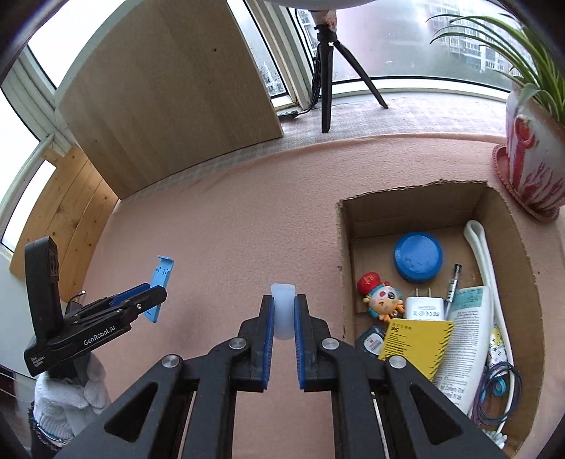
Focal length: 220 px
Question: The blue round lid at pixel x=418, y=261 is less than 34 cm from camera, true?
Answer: yes

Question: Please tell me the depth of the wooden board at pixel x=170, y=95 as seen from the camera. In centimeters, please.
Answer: around 30.1 cm

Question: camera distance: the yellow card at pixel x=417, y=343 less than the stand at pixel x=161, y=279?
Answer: yes

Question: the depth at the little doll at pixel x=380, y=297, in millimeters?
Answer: around 164 mm

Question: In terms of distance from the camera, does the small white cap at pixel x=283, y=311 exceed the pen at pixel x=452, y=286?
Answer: no

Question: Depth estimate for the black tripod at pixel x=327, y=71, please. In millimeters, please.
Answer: around 258 mm

